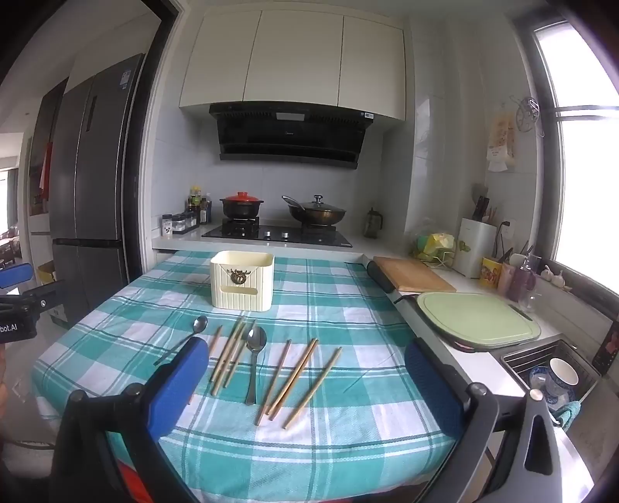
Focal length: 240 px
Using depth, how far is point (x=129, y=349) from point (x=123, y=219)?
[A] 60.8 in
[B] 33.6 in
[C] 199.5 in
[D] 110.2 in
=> B
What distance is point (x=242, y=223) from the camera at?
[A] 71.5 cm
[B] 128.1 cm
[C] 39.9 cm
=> B
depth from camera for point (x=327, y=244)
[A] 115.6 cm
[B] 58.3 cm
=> A
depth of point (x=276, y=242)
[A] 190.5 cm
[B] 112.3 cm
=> B
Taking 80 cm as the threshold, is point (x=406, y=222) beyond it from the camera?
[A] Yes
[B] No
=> A
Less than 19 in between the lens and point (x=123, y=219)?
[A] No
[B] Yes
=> A
